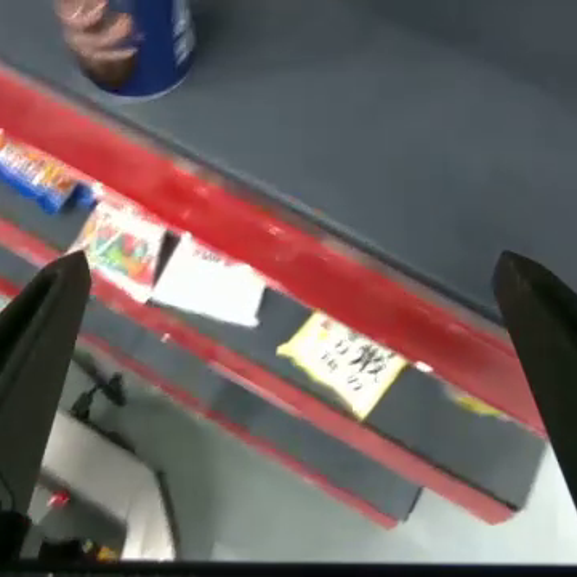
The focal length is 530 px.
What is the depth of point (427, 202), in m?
0.256
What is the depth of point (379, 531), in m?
1.101
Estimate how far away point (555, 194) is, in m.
0.259
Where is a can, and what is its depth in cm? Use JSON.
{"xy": [130, 40], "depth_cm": 23.2}
